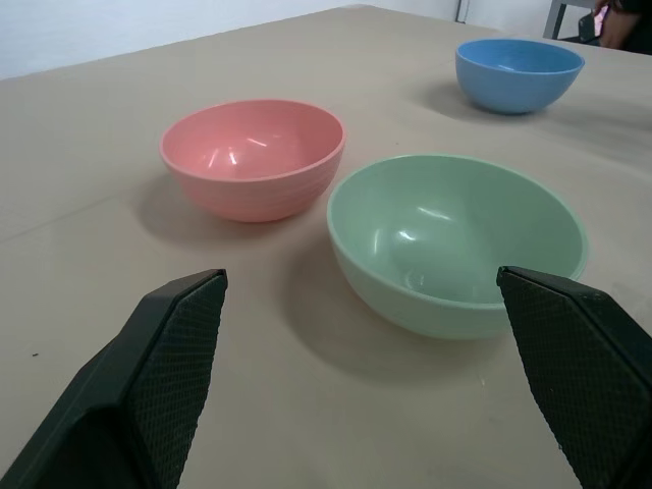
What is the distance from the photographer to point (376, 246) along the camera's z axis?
0.255 m

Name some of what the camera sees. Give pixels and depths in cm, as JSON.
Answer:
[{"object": "green bowl", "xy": [457, 243], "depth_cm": 26.0}]

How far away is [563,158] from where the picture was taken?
367 millimetres

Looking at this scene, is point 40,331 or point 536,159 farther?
point 536,159

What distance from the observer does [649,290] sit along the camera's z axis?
9.29 inches

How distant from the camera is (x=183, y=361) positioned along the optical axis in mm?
73

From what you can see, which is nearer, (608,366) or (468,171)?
(608,366)

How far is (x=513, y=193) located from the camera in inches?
9.81

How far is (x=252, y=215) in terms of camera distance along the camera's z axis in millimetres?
265

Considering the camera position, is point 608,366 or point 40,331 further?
point 40,331

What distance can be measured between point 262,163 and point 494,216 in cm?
18.4

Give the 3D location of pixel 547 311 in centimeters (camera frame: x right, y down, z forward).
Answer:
(4.5, 1.3, 8.1)

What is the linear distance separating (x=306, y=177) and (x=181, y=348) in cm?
19.0

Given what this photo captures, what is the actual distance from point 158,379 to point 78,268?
24.0 centimetres

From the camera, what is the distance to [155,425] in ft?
0.205

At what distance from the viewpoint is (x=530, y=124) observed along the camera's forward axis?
1.387 ft

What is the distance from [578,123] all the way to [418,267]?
0.311m

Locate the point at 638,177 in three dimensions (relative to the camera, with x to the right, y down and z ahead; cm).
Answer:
(26.5, -5.8, 33.7)
